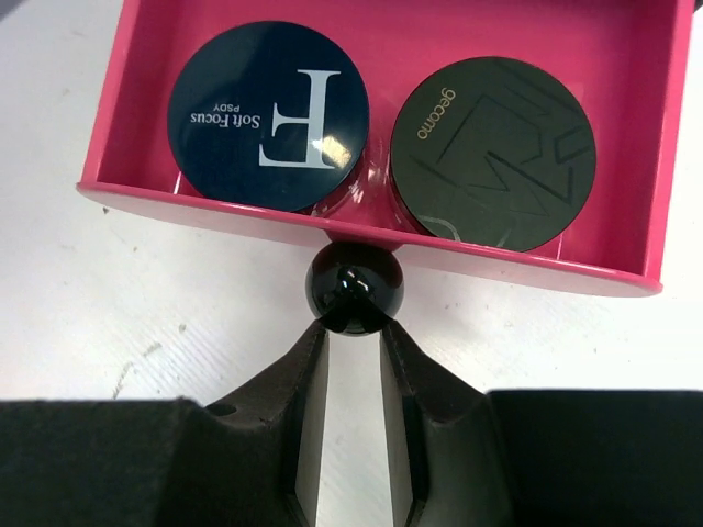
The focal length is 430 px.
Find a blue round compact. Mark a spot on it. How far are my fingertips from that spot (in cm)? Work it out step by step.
Where the fingertips would meet: pixel (351, 334), depth ≈ 14.9 cm
Blue round compact: pixel (269, 115), depth ≈ 12.6 cm
Ahead = object depth - fingertip depth = 12.6 - 14.9 = -2.3 cm
Right of the fingertips ≈ -2.4 cm
Down from the fingertips ≈ -6.7 cm
Straight-line distance = sqrt(ahead^2 + right^2 + down^2) = sqrt((-2.3)^2 + (-2.4)^2 + (-6.7)^2) = 7.5 cm
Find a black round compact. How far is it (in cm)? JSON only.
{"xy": [494, 154], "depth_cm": 12.9}
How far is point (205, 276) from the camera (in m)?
0.276
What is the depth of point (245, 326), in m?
0.269
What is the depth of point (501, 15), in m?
0.160
